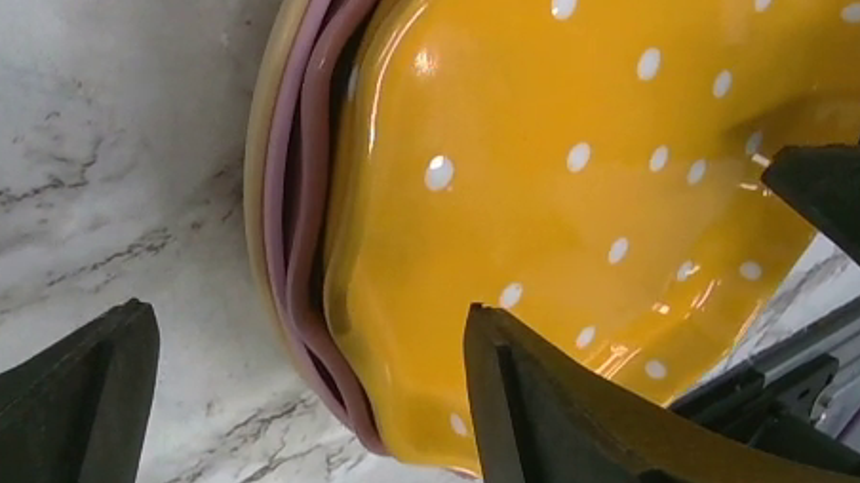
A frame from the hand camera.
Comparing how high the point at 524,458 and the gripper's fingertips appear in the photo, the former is lower.
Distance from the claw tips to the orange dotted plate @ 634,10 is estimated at 4 in.
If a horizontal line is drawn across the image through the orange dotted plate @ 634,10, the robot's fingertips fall below it.
